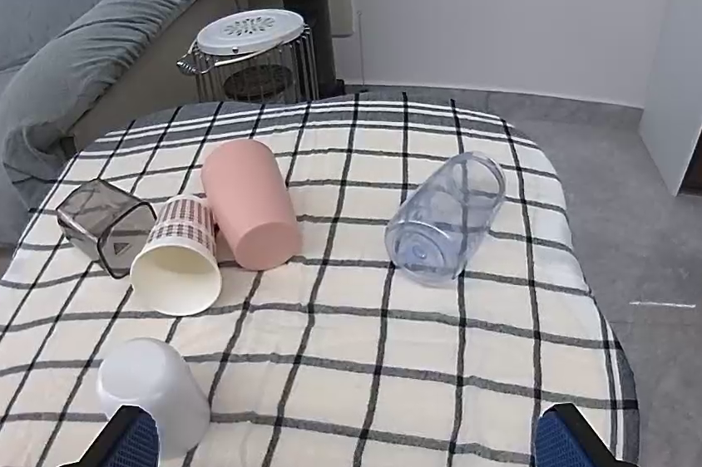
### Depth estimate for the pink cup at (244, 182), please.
41.8cm

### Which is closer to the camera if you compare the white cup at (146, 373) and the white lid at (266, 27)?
The white cup

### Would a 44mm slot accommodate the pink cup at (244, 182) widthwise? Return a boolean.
False

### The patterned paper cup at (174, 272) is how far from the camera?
38.9cm

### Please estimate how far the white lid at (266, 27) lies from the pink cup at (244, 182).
44.7cm

